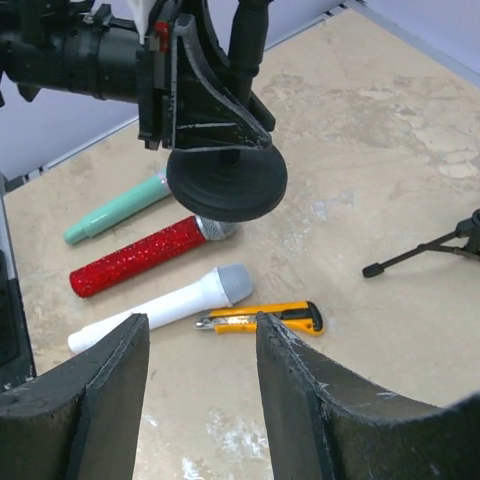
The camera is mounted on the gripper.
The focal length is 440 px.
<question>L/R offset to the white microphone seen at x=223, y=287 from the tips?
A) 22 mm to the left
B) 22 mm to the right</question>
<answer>B)</answer>
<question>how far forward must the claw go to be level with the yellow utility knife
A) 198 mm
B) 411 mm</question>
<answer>A)</answer>
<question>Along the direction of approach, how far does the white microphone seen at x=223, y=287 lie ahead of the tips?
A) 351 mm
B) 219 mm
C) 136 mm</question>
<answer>B)</answer>
